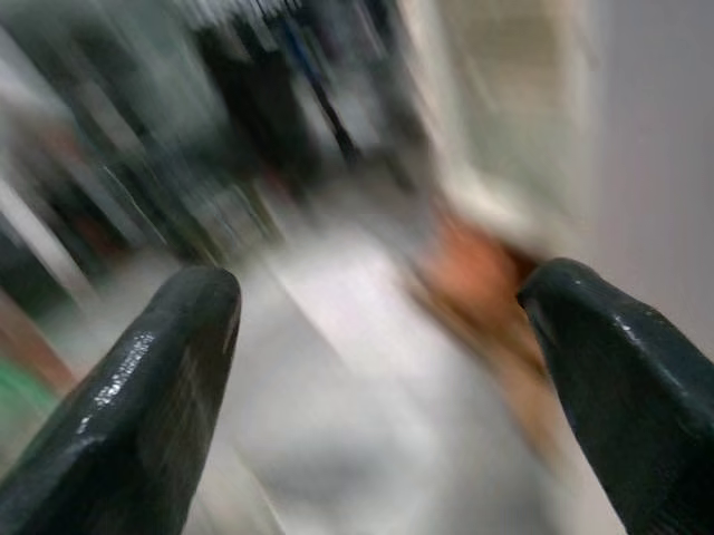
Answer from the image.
### Check: the point at (431, 80) nearer than 100cm to camera? Reply YES or NO.
YES

### What's the 3D distance the point at (307, 473) to the point at (522, 494)? Round it. Answer in a sentence.
The actual distance between the point at (307, 473) and the point at (522, 494) is close to 42cm.

### I'd like the distance from the camera to the point at (307, 473). Round it. Answer in a sentence.
Relative to the camera, the point at (307, 473) sits at a depth of 93cm.

### Tell me the distance between the camera and the point at (522, 494). Round it. Answer in a sentence.
The estimated depth of the point at (522, 494) from the camera is 80cm.

